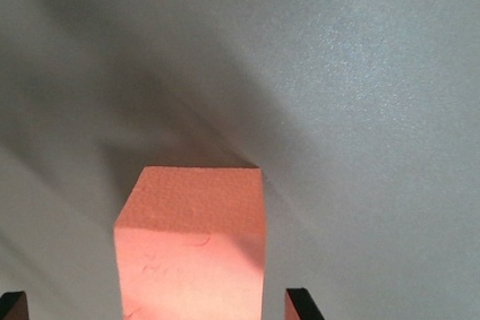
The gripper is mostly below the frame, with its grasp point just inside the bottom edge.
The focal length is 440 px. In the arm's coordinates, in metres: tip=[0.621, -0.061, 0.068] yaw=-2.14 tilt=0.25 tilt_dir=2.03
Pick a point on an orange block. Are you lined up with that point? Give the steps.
Orange block: pixel (190, 223)
Where the gripper would land: (165, 286)
Error right in the image ≈ 0.009 m
Error up in the image ≈ 0.026 m
Image right, in the arm's axes = (cos(yaw), sin(yaw)) = (cos(-2.14), sin(-2.14)) = (-0.539, -0.842)
Image up, in the arm's axes = (-sin(yaw), cos(yaw)) = (0.842, -0.539)
Move = error right · image right + error up · image up = 0.009 · (-0.539, -0.842) + 0.026 · (0.842, -0.539) = (0.017, -0.022) m
Goal = tip + move = (0.621, -0.061) + (0.017, -0.022) = (0.638, -0.083) m
Distance to move = √(0.017² + (-0.022)²) = 0.028 m
Lined up (within 0.02 m)? 0.028 ≥ 0.02, so no
